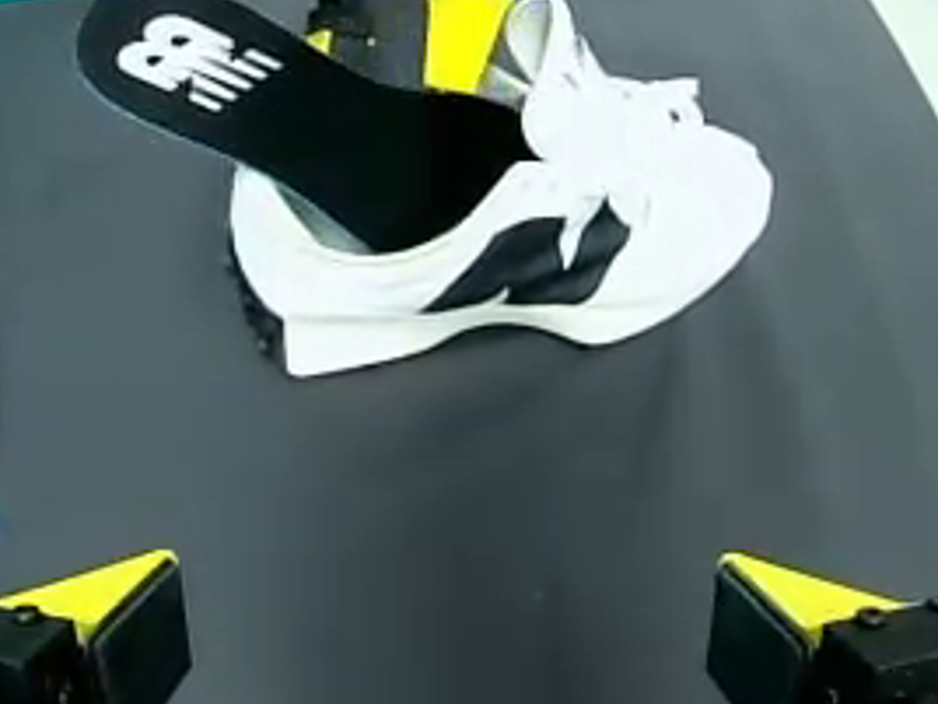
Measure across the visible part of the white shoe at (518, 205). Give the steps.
True size ≈ 24.5 cm
Opposite edges: (280, 350), (693, 100)
Size in pixels = √((693 − 280)² + (350 − 100)²) = 483 px
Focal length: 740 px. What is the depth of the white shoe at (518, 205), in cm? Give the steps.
Distance = focal length × true size ÷ size in pixels = 740 × 24.5 ÷ 483 = 37.5 cm
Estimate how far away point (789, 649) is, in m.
0.081
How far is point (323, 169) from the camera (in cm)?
27.7
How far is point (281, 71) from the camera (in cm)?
26.2
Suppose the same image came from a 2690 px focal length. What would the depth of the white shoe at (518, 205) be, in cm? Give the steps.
Distance = focal length × true size ÷ size in pixels = 2690 × 24.5 ÷ 483 = 136.4 cm
